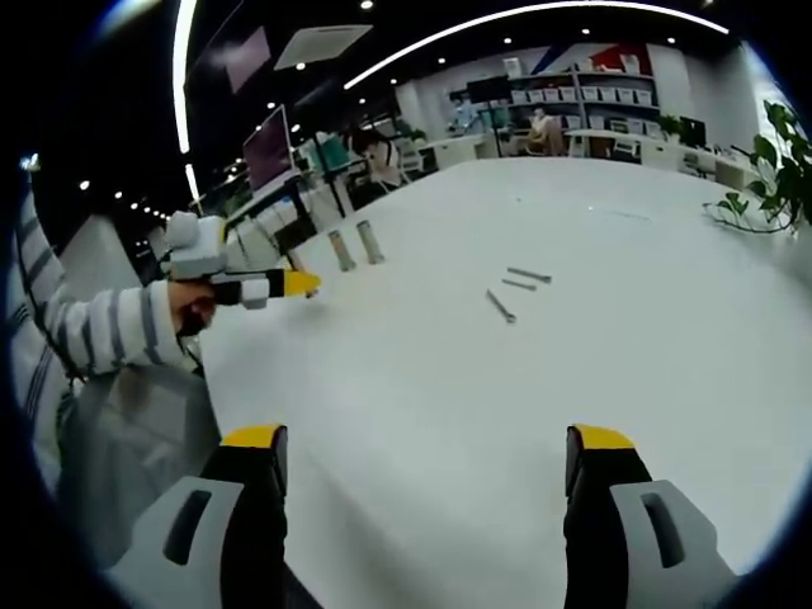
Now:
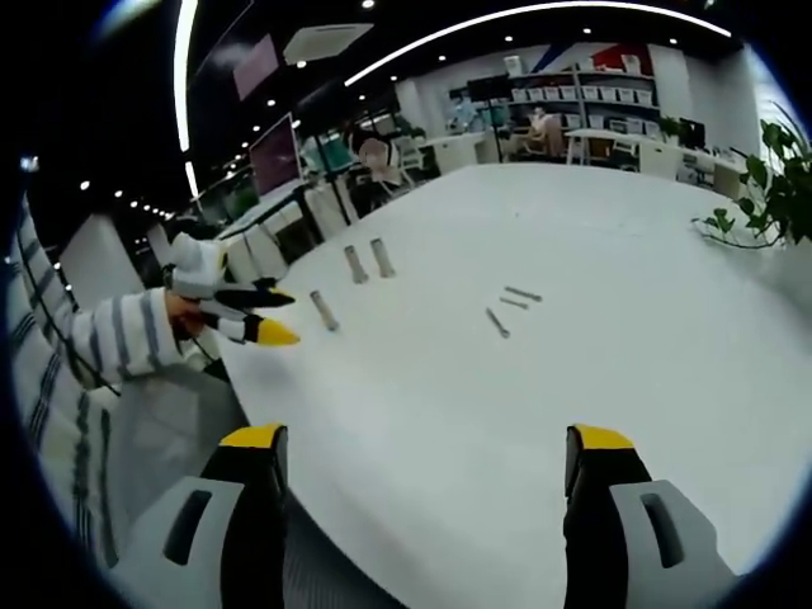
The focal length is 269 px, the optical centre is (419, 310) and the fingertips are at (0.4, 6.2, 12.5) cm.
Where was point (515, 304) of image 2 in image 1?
[520, 286]
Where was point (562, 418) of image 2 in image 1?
[567, 406]
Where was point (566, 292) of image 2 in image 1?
[573, 275]
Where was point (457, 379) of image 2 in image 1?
[453, 372]
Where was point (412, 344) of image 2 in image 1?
[404, 331]
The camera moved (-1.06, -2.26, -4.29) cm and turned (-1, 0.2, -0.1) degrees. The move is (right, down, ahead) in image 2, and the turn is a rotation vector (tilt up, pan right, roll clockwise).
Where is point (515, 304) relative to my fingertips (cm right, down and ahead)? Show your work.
Same point in image 1: (520, 286)
Lens distortion: small
Without the rotation = (520, 286) rotated by (1, -0.2, 0.1) degrees = (519, 281)
Parallax in y = 281 − 304 = -23 px
Pixels from centre = 281 − 310 = -29 px
Depth = (focal length × move down − pixels from centre × move ahead) / parallax = (269 × (-2.26) − (-29) × (-4.29)) / (-23) = (-607.94 − 124.41) / (-23) = -732.35 / (-23) = 31.8 cm
Right of the camera ≈ 11.8 cm
Down from the camera ≈ -0.6 cm
Offset = (right, down, depth) − fingertips = (11.8, -0.6, 31.8) − (0.4, 6.2, 12.5) = (11.4, -6.8, 19.3) cm
Would the fingertips close on that exact spot? no
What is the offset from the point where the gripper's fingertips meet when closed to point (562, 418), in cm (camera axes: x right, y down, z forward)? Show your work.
Same point in image 1: (567, 406)
Lens distortion: too large to triangulate
Depth by eye ≈ 18.6 cm
Right of the camera ≈ 11.7 cm
Down from the camera ≈ 8.9 cm
Offset = (right, down, depth) − fingertips = (11.7, 8.9, 18.6) − (0.4, 6.2, 12.5) = (11.3, 2.7, 6.1) cm
Would the fingertips close on that exact spot? no
